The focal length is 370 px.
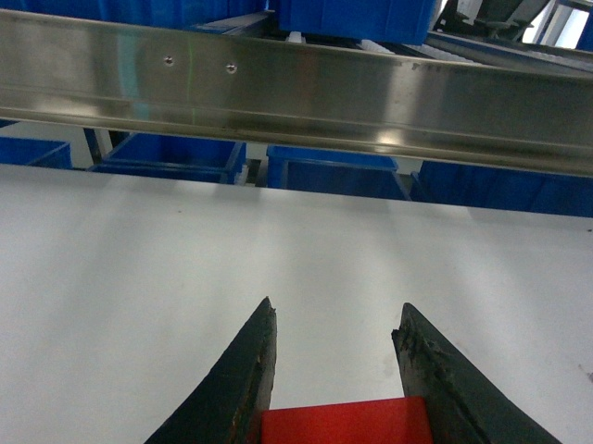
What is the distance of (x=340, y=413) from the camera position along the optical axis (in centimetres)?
6.9

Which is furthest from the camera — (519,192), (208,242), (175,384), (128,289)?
(519,192)

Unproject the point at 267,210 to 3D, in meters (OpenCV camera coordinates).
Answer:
(-0.043, -0.025, 0.441)

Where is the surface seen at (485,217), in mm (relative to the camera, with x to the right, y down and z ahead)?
(234, -18, 478)

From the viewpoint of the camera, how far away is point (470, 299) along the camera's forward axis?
14.64 inches

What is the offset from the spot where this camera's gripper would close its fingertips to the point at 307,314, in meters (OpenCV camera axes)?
(-0.006, 0.051, 0.235)

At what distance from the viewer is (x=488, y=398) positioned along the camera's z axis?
0.221 ft

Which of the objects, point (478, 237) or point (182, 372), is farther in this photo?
point (478, 237)

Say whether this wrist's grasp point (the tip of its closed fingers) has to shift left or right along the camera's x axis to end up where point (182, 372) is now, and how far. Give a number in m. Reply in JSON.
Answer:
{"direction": "left", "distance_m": 0.102}

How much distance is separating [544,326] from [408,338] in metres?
0.341

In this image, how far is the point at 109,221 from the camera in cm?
40.0

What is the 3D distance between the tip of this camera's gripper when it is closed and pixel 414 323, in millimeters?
22

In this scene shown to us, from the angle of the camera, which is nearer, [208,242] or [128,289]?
[128,289]

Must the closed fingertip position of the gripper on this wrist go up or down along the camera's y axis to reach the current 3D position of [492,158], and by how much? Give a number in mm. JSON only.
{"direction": "up", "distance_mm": 105}

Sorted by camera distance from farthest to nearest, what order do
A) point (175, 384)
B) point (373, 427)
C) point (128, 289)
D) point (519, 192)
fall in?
point (519, 192) > point (128, 289) > point (175, 384) > point (373, 427)

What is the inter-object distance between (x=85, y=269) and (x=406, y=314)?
34.2 cm

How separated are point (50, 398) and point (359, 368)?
0.742 ft

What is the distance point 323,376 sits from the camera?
0.292 m

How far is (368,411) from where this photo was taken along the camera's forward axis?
0.234 ft

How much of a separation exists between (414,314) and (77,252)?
36.9 cm

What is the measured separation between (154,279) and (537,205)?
2.543 ft

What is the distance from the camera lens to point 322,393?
281 mm

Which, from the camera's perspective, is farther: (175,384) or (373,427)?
(175,384)

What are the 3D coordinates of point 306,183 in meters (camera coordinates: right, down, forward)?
(0.006, -0.143, 1.103)

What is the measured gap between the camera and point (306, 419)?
7.1 centimetres

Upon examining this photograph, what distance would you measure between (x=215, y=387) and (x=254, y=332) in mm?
17

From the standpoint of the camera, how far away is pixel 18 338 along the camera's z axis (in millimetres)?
291
